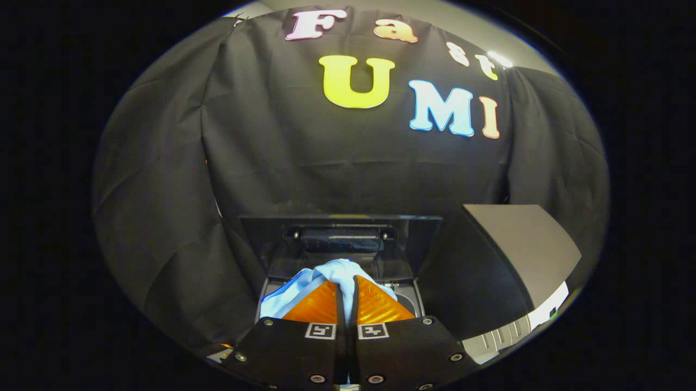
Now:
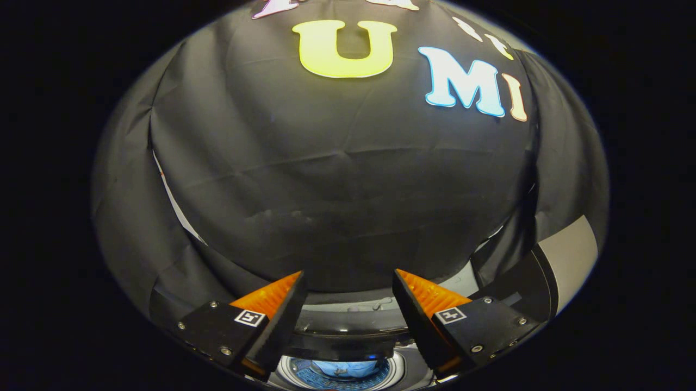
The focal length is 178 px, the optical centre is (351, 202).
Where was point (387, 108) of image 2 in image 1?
[381, 133]
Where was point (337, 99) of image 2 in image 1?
[348, 125]
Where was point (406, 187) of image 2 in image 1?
[392, 188]
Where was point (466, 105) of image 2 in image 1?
[441, 128]
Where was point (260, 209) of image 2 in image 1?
[284, 199]
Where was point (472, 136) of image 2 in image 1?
[443, 152]
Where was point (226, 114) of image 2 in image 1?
[269, 124]
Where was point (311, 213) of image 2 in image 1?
[322, 204]
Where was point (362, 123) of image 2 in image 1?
[364, 142]
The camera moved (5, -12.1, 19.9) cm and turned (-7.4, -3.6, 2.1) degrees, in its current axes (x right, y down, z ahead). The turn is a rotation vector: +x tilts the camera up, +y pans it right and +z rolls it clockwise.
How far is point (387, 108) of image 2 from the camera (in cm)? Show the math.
Match in image 1: (381, 133)
Lens distortion: too large to triangulate
Depth by eye ≈ 41.4 cm
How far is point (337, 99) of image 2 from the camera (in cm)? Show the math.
Match in image 1: (348, 125)
Lens distortion: too large to triangulate
Depth by eye ≈ 38.5 cm
